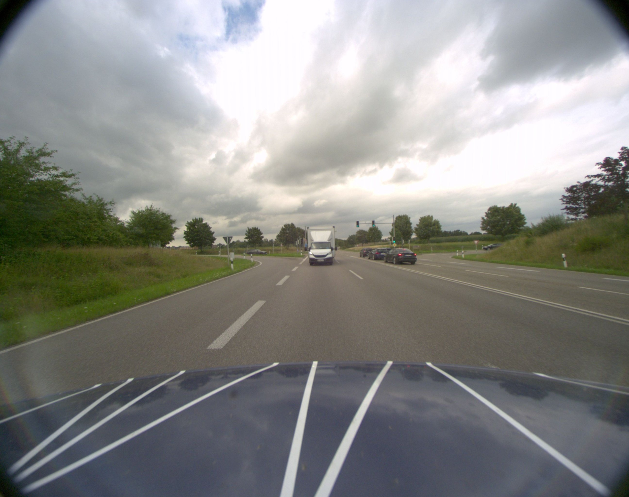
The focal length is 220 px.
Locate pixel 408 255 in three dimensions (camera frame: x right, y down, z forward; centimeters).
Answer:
(766, 37, 1833)

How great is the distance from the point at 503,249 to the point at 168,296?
36.3 meters

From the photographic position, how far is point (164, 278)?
43.5 feet

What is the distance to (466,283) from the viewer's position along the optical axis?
384 inches

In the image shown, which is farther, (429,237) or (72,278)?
(429,237)

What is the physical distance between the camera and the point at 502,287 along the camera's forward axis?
8.67 m

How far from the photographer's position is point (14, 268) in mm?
9191

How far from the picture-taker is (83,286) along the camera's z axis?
1004cm

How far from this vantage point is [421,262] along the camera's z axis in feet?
73.1

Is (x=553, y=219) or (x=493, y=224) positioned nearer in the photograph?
(x=553, y=219)

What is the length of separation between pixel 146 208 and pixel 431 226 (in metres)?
69.5

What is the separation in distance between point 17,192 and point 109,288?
7758mm

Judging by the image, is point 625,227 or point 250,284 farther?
point 625,227

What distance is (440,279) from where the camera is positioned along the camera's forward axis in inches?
428

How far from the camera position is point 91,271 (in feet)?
36.6

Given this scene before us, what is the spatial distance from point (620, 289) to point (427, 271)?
24.2ft

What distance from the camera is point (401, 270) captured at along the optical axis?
15356mm

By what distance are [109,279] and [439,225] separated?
7598 centimetres

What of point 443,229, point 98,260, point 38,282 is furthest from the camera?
point 443,229

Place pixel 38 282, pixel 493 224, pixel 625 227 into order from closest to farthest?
pixel 38 282 < pixel 625 227 < pixel 493 224

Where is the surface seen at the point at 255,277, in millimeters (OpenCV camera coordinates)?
(-3626, 1573, 13399)

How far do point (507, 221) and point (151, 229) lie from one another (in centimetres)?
7732

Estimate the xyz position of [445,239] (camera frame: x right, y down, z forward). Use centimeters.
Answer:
(4538, -409, 7728)
